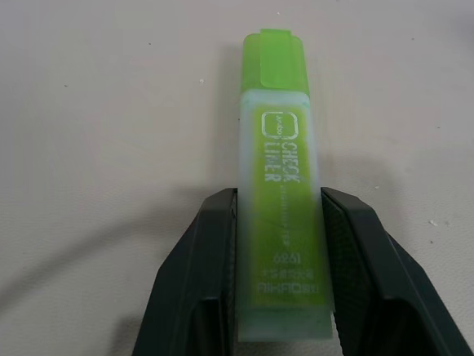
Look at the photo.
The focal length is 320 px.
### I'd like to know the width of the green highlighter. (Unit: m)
0.023 m

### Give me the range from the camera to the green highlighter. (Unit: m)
0.087 m

